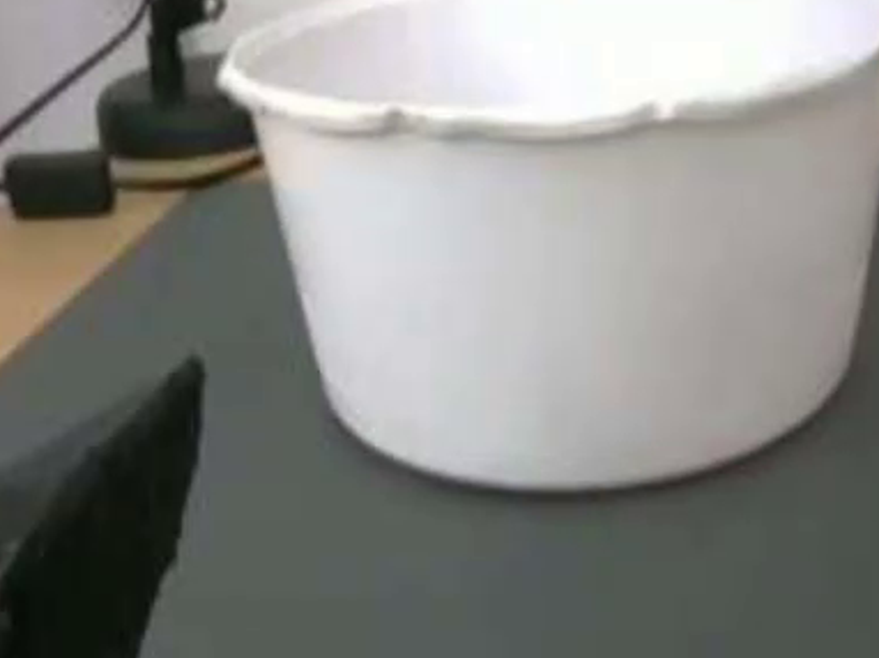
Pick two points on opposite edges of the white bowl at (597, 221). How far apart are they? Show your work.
Actual size ~ 18.3 cm
Edge pixels: (286, 239), (876, 206)
Size in the image = sqrt((876 - 286)**2 + (239 - 206)**2) = 591 px
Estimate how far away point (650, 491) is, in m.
0.333
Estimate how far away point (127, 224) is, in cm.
58.8
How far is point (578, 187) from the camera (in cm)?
28.7
